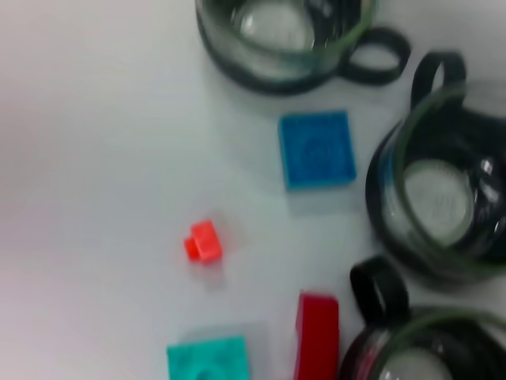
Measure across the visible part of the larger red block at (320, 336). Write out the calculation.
True span ≈ 1.8 cm
Edges: (298, 336), (339, 337)
Span in the image = √((339 − 298)² + (337 − 336)²) = 41 px
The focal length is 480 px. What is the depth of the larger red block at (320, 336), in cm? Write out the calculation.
Depth = focal length × true span / span in the image = 480 × 1.8 / 41 = 21.1 cm
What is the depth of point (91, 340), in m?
0.207
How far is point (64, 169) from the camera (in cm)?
22.1
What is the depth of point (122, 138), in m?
0.227
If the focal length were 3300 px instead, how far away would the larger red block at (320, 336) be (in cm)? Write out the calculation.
Depth = focal length × true span / span in the image = 3300 × 1.8 / 41 = 144.9 cm
